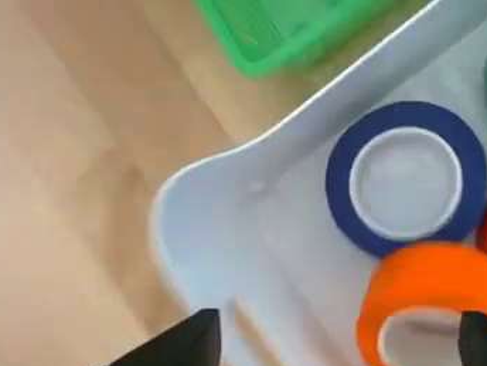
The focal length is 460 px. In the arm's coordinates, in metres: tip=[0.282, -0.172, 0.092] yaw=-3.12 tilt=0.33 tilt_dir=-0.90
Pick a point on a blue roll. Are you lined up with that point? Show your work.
Blue roll: at (421, 118)
Going straight down, the gripper lands at: (364, 284)
Error right in the picture: about 0.019 m
Error up in the picture: about 0.063 m
Picture right, in the arm's axes = (cos(yaw), sin(yaw)) = (cos(-3.12), sin(-3.12)) = (-1.000, -0.022)
Picture up, in the arm's axes = (-sin(yaw), cos(yaw)) = (0.022, -1.000)
Move = error right * picture right + error up * picture up = 0.019 * (-1.000, -0.022) + 0.063 * (0.022, -1.000) = (-0.018, -0.063) m
Goal = tip + move = (0.282, -0.172) + (-0.018, -0.063) = (0.264, -0.235) m
Length of the move = sqrt((-0.018)^2 + (-0.063)^2) = 0.066 m
Lined up (within 0.02 m)? 0.066 >= 0.02, so no
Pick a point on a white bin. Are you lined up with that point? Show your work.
White bin: at (251, 247)
Going straight down, the gripper lands at: (364, 284)
Error right in the picture: about -0.057 m
Error up in the picture: about 0.010 m
Picture right, in the arm's axes = (cos(yaw), sin(yaw)) = (cos(-3.12), sin(-3.12)) = (-1.000, -0.022)
Picture up, in the arm's axes = (-sin(yaw), cos(yaw)) = (0.022, -1.000)
Move = error right * picture right + error up * picture up = -0.057 * (-1.000, -0.022) + 0.010 * (0.022, -1.000) = (0.057, -0.009) m
Goal = tip + move = (0.282, -0.172) + (0.057, -0.009) = (0.339, -0.181) m
Length of the move = sqrt(0.057^2 + (-0.009)^2) = 0.058 m
Lined up (within 0.02 m)? 0.058 >= 0.02, so no
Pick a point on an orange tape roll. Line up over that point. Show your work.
Orange tape roll: at (436, 281)
Going straight down, the gripper lands at: (364, 284)
Error right in the picture: about 0.025 m
Error up in the picture: about 0.004 m
Picture right, in the arm's axes = (cos(yaw), sin(yaw)) = (cos(-3.12), sin(-3.12)) = (-1.000, -0.022)
Picture up, in the arm's axes = (-sin(yaw), cos(yaw)) = (0.022, -1.000)
Move = error right * picture right + error up * picture up = 0.025 * (-1.000, -0.022) + 0.004 * (0.022, -1.000) = (-0.025, -0.005) m
Goal = tip + move = (0.282, -0.172) + (-0.025, -0.005) = (0.257, -0.177) m
Length of the move = sqrt((-0.025)^2 + (-0.005)^2) = 0.025 m
Lined up before moving (within 0.02 m)? 0.025 >= 0.02, so no
